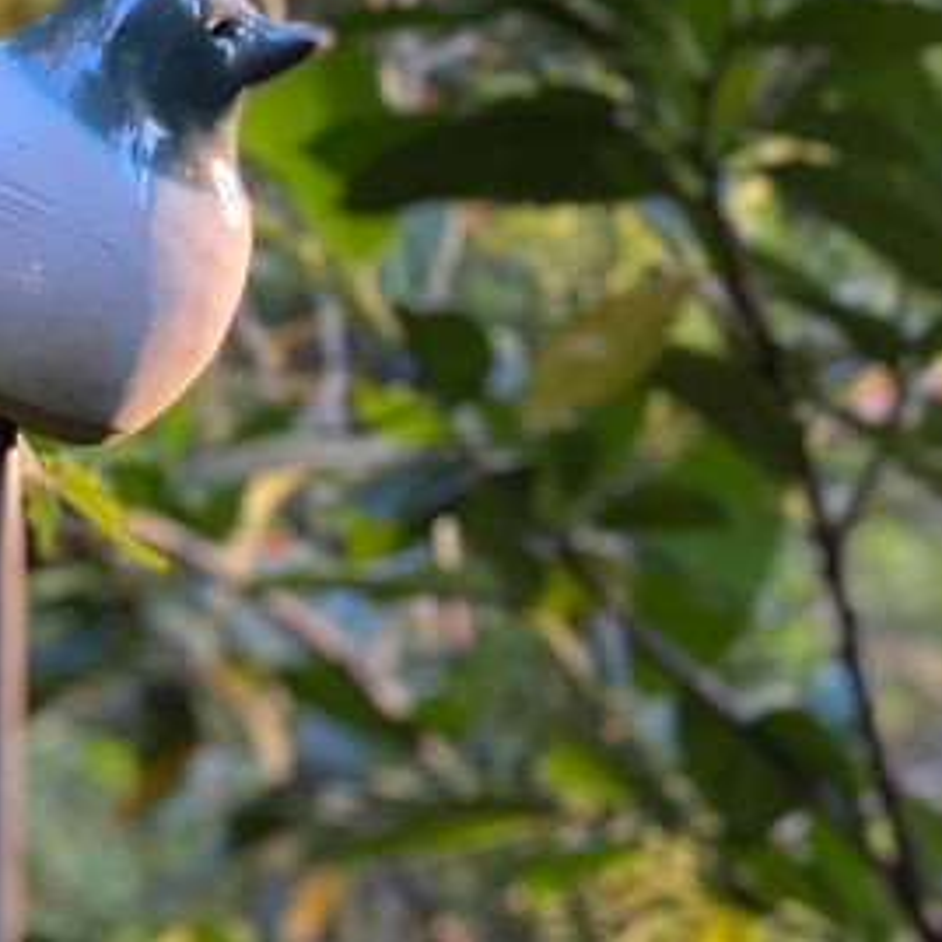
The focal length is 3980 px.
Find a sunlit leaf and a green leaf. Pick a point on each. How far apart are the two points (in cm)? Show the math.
Sunlit leaf: pixel (299, 134), depth ≈ 90.0 cm
Green leaf: pixel (495, 155), depth ≈ 86.4 cm
Difference in the image plane ≈ 4.3 cm
Depth difference = 90.0 - 86.4 = 3.6 cm
Straight-line distance = √(difference in the image plane² + depth difference²) = √(4.3² + 3.6²) = 5.6 cm
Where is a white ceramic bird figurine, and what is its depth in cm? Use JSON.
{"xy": [8, 190], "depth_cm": 63.2}
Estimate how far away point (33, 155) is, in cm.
63.6
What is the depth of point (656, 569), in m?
1.00
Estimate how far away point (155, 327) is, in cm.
63.5
